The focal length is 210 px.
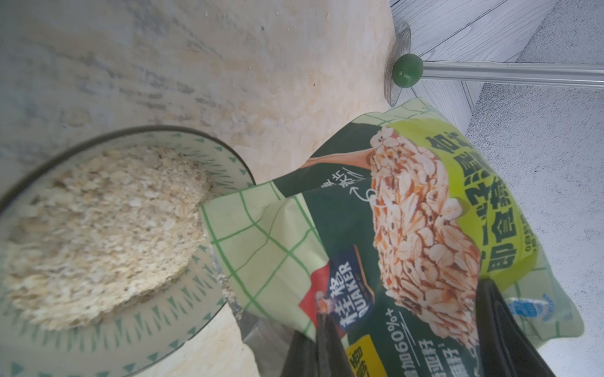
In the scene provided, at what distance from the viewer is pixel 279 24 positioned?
19.1 centimetres

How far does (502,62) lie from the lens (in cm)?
46.1

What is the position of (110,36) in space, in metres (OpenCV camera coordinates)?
(-0.098, -0.075, 0.105)

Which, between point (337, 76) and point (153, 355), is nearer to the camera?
point (153, 355)

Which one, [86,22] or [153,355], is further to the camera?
[153,355]

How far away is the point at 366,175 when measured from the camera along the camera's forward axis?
0.123 meters

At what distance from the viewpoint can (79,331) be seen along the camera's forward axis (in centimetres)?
10.4

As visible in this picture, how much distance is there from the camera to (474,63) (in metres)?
0.482

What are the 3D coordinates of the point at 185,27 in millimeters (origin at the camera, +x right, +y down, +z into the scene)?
(-76, -99, 130)

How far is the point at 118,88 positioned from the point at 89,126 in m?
0.024

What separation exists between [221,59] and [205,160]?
0.084 metres

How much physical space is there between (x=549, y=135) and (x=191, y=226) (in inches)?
27.93

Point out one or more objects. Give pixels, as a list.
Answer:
- oat bag (408,228)

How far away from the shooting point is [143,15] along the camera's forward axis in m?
0.113

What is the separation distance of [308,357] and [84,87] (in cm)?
15.0

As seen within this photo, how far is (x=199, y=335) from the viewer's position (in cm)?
21.9

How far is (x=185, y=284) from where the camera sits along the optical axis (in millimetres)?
149

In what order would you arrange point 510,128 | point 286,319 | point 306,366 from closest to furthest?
point 306,366 → point 286,319 → point 510,128
